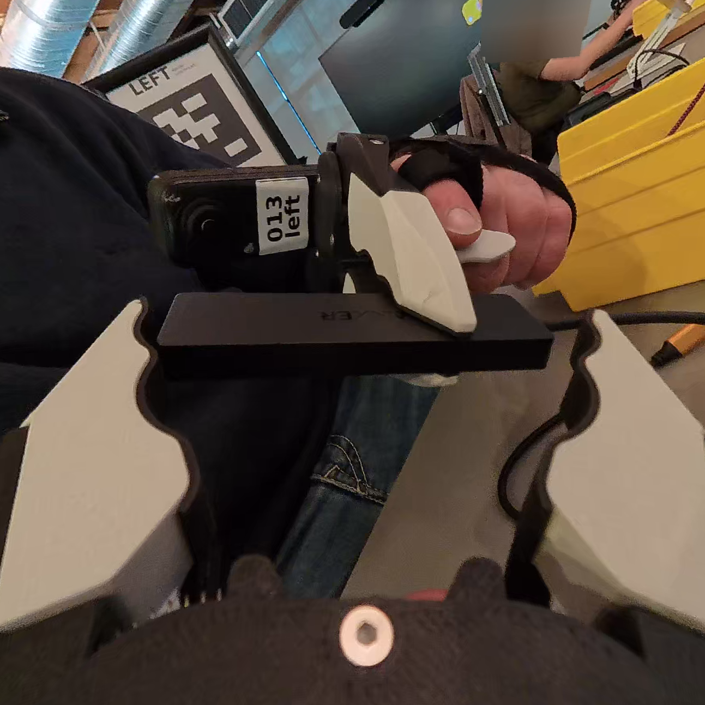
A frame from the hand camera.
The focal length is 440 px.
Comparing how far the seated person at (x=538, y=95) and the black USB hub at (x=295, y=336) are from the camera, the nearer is the black USB hub.
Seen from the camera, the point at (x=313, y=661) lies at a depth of 4.9 cm.
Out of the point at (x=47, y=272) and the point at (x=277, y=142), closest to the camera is the point at (x=47, y=272).
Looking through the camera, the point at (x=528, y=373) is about 31.3 cm away.
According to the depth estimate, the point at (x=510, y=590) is 19.2 cm from the camera.
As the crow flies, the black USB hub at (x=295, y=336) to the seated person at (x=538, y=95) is 224.7 cm.
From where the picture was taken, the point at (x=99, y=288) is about 30.6 cm away.
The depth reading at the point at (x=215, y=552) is 29.7 cm.
